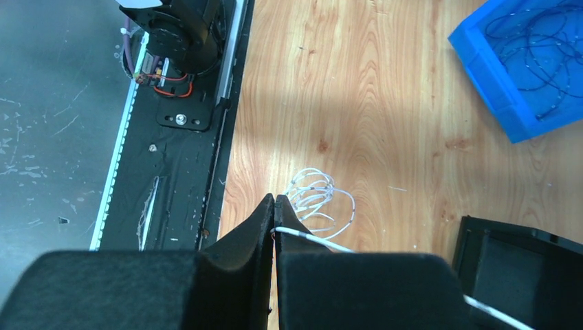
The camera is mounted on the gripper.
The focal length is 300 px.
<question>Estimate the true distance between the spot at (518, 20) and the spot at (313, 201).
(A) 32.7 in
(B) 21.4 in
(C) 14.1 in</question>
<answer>(C)</answer>
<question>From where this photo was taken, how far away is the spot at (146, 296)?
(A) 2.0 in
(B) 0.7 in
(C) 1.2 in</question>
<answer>(C)</answer>
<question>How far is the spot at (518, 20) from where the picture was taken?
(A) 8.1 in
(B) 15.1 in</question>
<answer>(B)</answer>
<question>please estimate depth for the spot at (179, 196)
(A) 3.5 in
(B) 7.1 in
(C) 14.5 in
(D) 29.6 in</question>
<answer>(C)</answer>
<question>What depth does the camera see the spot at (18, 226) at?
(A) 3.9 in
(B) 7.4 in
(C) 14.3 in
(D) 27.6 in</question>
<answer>(C)</answer>
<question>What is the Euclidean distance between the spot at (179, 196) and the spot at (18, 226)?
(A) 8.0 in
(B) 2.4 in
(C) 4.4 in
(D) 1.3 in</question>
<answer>(A)</answer>
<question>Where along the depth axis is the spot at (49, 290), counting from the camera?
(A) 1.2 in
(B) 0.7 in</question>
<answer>(A)</answer>
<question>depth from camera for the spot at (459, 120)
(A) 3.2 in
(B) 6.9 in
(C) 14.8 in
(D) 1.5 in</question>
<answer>(C)</answer>
